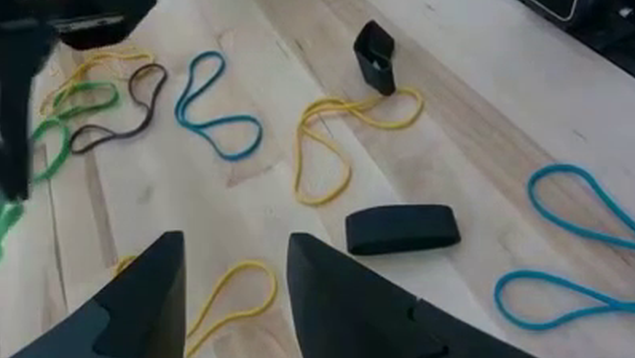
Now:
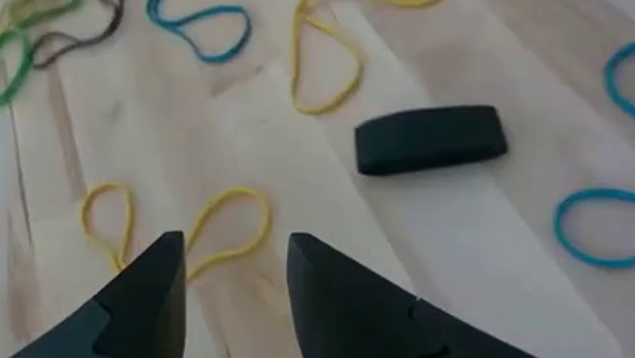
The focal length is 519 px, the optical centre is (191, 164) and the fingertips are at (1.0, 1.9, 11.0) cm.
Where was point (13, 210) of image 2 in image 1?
[49, 274]
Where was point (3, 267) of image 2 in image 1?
[38, 324]
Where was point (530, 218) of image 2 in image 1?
[477, 291]
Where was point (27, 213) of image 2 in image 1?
[62, 277]
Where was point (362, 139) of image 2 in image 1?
[351, 227]
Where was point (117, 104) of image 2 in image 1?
[148, 188]
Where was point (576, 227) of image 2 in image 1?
[511, 299]
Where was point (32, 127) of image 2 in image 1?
[69, 202]
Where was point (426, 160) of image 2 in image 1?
[400, 244]
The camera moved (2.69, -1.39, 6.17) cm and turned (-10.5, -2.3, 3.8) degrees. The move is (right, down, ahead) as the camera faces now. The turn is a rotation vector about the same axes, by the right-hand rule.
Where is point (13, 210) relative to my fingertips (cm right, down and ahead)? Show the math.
In image 1: (49, 274)
Lens distortion: small
Without the rotation = (49, 274) rotated by (10.5, 2.3, -3.8) degrees = (78, 185)
Disparity in x = 78 - 13 = 65 px
Pixels from centre = 78 - 191 = -113 px
Depth = (focal length × move right - pixels from centre × move ahead) / disparity = (519 × 2.69 - (-113) × 6.17) / 65 = (1396.11 - (-697.21)) / 65 = 2093.32 / 65 = 32.2 cm
Right of the camera = (x - centre x) × depth / focal length = (13 - 191) × 32.2 / 519 = -11.0 cm
Down from the camera = (y - centre y) × depth / focal length = (210 - 164) × 32.2 / 519 = 2.9 cm
From the fingertips = (right, down, depth) - fingertips = (-11.0, 2.9, 32.2) - (1.0, 1.9, 11.0) = (-12.0, 1.0, 21.2) cm
If I closed now, would that point be between the fingertips? no
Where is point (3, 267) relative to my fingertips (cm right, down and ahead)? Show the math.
In image 1: (38, 324)
Lens distortion: small
Without the rotation = (38, 324) rotated by (10.5, 2.3, -3.8) degrees = (73, 232)
Disparity in x = 73 - 3 = 70 px
Pixels from centre = 73 - 191 = -118 px
Depth = (focal length × move right - pixels from centre × move ahead) / disparity = (519 × 2.69 - (-118) × 6.17) / 70 = (1396.11 - (-728.06)) / 70 = 2124.17 / 70 = 30.3 cm
Right of the camera = (x - centre x) × depth / focal length = (3 - 191) × 30.3 / 519 = -11.0 cm
Down from the camera = (y - centre y) × depth / focal length = (267 - 164) × 30.3 / 519 = 6.0 cm
From the fingertips = (right, down, depth) - fingertips = (-11.0, 6.0, 30.3) - (1.0, 1.9, 11.0) = (-12.0, 4.1, 19.3) cm
If I closed now, would that point be between the fingertips? no
